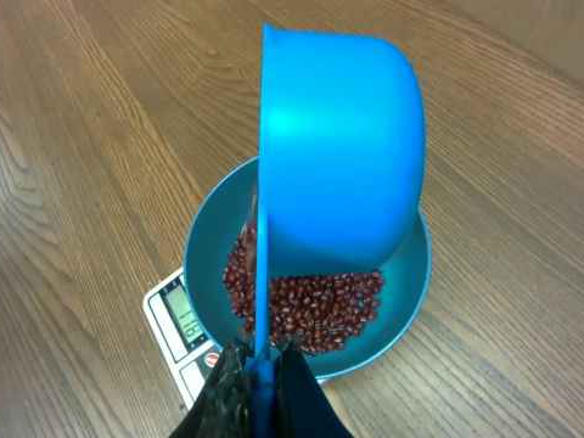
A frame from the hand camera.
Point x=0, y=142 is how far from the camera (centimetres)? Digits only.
51.0
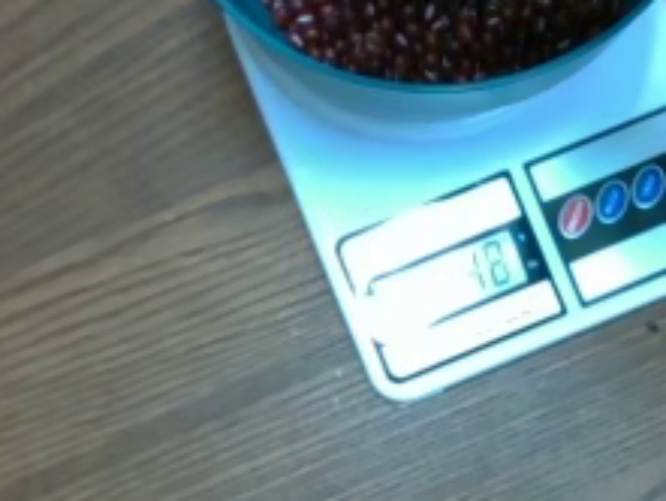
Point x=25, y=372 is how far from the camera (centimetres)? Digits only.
38.2
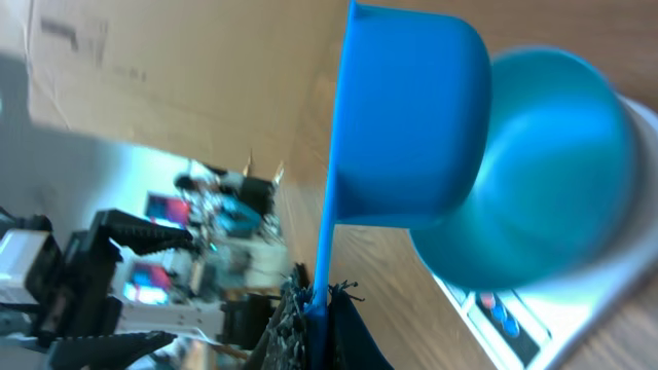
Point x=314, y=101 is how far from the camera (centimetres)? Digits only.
95.7
